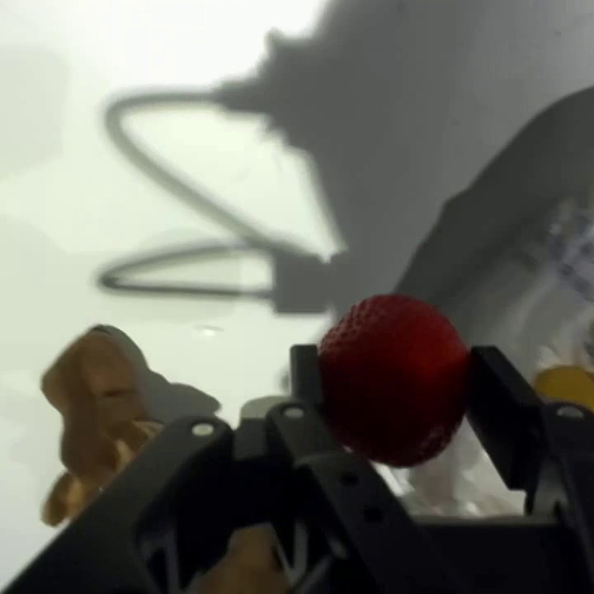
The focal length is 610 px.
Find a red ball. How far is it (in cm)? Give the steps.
Pixel: (393, 355)
Edges: (385, 464), (397, 294)
Span in the image = √((397 − 385)² + (464 − 294)²) = 170 px
Real span ≈ 4.5 cm
Depth = focal length × real span ÷ span in the image = 610 × 4.5 ÷ 170 = 16.1 cm
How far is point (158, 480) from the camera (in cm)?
10.2
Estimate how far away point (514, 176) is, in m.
0.276
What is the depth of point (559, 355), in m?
0.308
